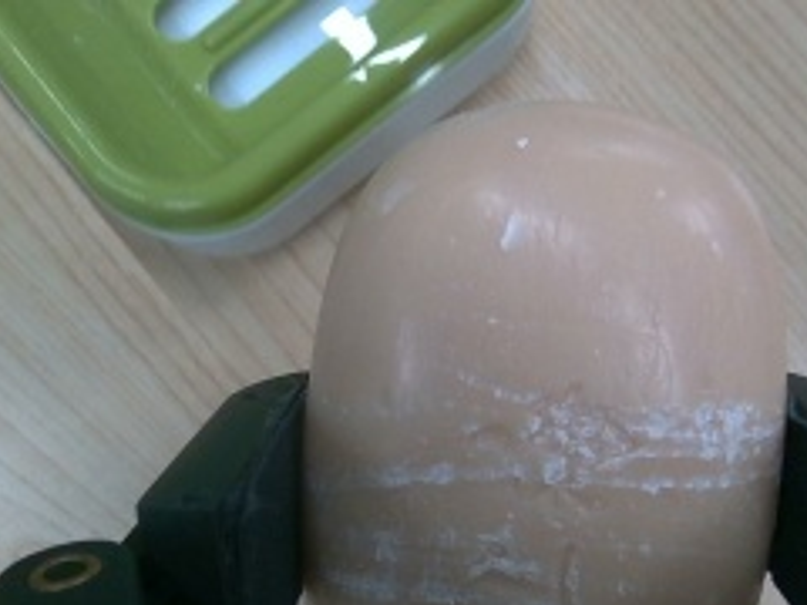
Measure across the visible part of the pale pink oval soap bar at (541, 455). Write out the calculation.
True size ≈ 5.5 cm
Opposite edges: (307, 455), (778, 455)
Size in the image = 778 − 307 = 471 px
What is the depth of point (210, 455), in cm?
7.6
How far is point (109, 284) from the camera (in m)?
0.154
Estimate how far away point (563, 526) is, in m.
0.077
